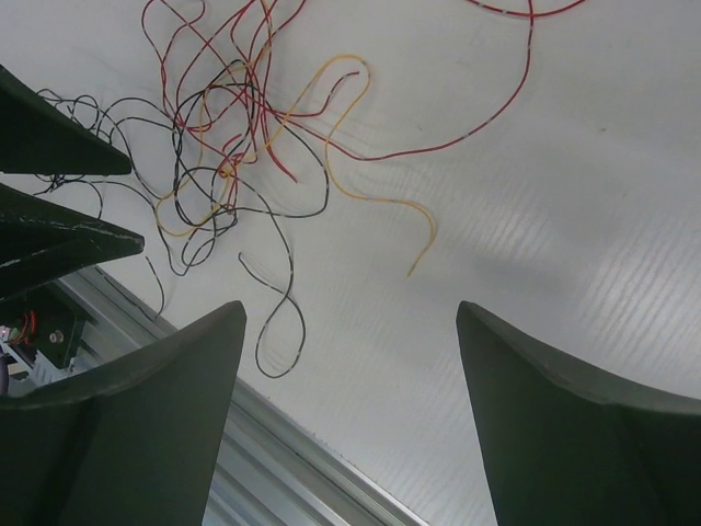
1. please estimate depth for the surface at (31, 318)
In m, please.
approximately 0.429 meters
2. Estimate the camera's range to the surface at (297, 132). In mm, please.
approximately 302 millimeters
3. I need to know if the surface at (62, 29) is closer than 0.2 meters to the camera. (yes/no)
no
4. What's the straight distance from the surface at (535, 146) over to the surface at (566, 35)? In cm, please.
approximately 6.0 centimeters
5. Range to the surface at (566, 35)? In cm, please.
approximately 23.1 centimeters
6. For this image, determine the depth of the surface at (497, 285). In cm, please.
approximately 25.1 centimeters
